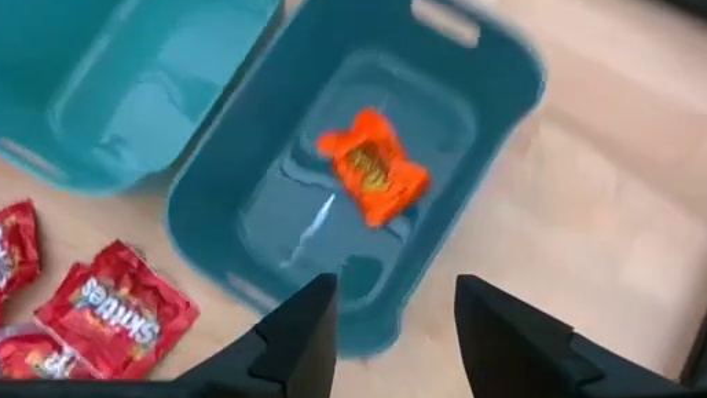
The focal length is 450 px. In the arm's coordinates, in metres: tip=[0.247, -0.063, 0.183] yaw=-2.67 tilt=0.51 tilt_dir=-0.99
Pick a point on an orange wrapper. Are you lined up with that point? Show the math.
Orange wrapper: at (387, 181)
Spot straight below the gripper: (390, 280)
Gap right in the image ~ -0.002 m
Gap up in the image ~ 0.064 m
Image right, in the arm's axes = (cos(yaw), sin(yaw)) = (cos(-2.67), sin(-2.67)) = (-0.891, -0.454)
Image up, in the arm's axes = (-sin(yaw), cos(yaw)) = (0.454, -0.891)
Move = gap right * image right + gap up * image up = -0.002 * (-0.891, -0.454) + 0.064 * (0.454, -0.891) = (0.031, -0.056) m
Goal = tip + move = (0.247, -0.063) + (0.031, -0.056) = (0.278, -0.119) m
Distance to move = sqrt(0.031**2 + (-0.056)**2) = 0.064 m
Lined up (within 0.02 m)? 0.064 >= 0.02, so no
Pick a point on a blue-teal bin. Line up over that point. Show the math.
Blue-teal bin: at (384, 47)
Spot straight below the gripper: (390, 280)
Gap right in the image ~ -0.003 m
Gap up in the image ~ 0.161 m
Image right, in the arm's axes = (cos(yaw), sin(yaw)) = (cos(-2.67), sin(-2.67)) = (-0.891, -0.454)
Image up, in the arm's axes = (-sin(yaw), cos(yaw)) = (0.454, -0.891)
Move = gap right * image right + gap up * image up = -0.003 * (-0.891, -0.454) + 0.161 * (0.454, -0.891) = (0.076, -0.142) m
Goal = tip + move = (0.247, -0.063) + (0.076, -0.142) = (0.323, -0.205) m
Distance to move = sqrt(0.076**2 + (-0.142)**2) = 0.161 m
Lined up to begin with (within 0.02 m)? 0.161 >= 0.02, so no
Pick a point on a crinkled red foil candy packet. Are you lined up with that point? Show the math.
Crinkled red foil candy packet: at (117, 316)
Spot straight below the gripper: (390, 280)
Gap right in the image ~ -0.176 m
Gap up in the image ~ -0.025 m
Image right, in the arm's axes = (cos(yaw), sin(yaw)) = (cos(-2.67), sin(-2.67)) = (-0.891, -0.454)
Image up, in the arm's axes = (-sin(yaw), cos(yaw)) = (0.454, -0.891)
Move = gap right * image right + gap up * image up = -0.176 * (-0.891, -0.454) + (-0.025) * (0.454, -0.891) = (0.145, 0.102) m
Goal = tip + move = (0.247, -0.063) + (0.145, 0.102) = (0.392, 0.039) m
Distance to move = sqrt(0.145**2 + 0.102**2) = 0.177 m
Lined up (within 0.02 m)? 0.177 >= 0.02, so no
